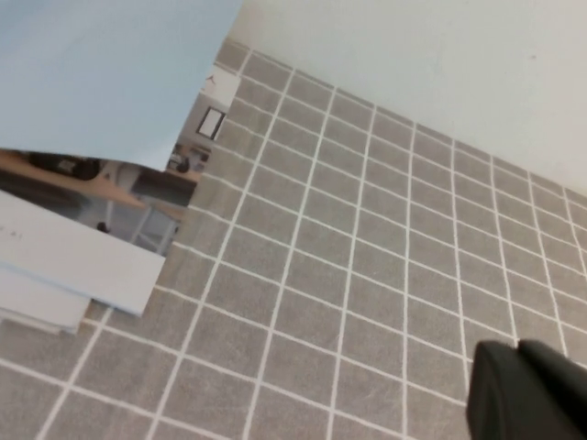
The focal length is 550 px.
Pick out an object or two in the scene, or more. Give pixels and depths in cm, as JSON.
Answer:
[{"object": "page", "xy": [102, 74], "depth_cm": 32.9}]

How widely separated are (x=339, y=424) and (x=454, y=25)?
1.196 feet

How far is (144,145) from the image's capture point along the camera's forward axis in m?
0.285

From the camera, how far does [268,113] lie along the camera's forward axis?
499 mm

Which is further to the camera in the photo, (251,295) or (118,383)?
(251,295)

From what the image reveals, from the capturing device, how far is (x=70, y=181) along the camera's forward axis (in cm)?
35.2

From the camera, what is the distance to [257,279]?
37.1cm

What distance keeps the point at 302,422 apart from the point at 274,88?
323 millimetres

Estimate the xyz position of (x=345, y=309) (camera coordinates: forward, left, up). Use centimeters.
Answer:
(38.4, -4.1, -5.7)

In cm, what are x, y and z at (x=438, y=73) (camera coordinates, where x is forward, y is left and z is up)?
(53.8, -14.8, 14.9)

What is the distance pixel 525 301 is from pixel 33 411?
379mm

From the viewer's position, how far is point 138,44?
35.8 cm

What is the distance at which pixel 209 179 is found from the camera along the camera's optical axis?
1.367 feet

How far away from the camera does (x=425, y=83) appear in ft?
1.799

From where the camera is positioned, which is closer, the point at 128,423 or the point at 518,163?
the point at 128,423

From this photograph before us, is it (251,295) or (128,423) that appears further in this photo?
(251,295)

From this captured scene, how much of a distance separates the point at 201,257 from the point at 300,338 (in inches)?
3.31

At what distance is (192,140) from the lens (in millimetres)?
428
